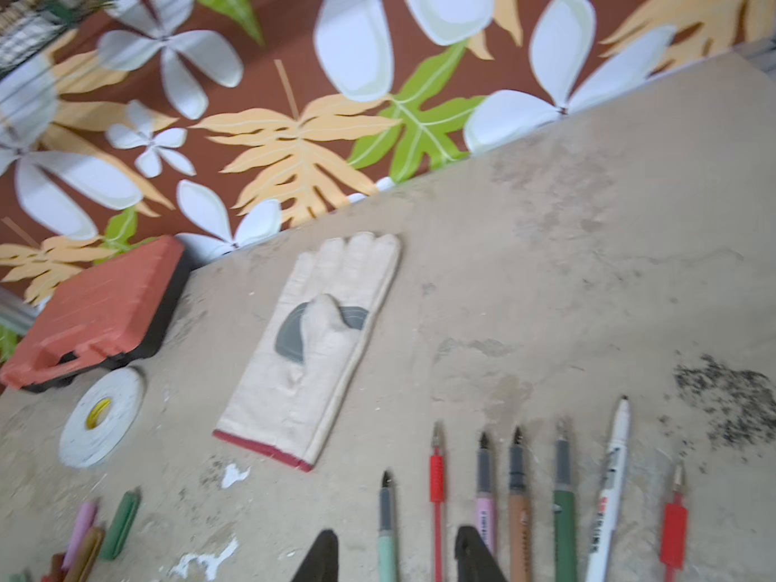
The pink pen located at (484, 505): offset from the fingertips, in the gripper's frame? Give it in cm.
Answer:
Right 6.1 centimeters / down 11.4 centimeters / forward 10.8 centimeters.
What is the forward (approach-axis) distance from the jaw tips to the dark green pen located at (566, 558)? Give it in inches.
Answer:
2.9 inches.
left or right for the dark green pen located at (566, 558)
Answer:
Right.
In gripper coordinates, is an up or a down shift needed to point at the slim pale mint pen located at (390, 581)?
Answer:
Down.
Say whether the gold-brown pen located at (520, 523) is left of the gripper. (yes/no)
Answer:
No.
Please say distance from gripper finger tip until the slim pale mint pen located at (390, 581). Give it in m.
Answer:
0.180 meters.
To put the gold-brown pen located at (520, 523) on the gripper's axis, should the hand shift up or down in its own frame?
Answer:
Down.
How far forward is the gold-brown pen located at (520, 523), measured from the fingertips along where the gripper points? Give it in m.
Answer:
0.094 meters.
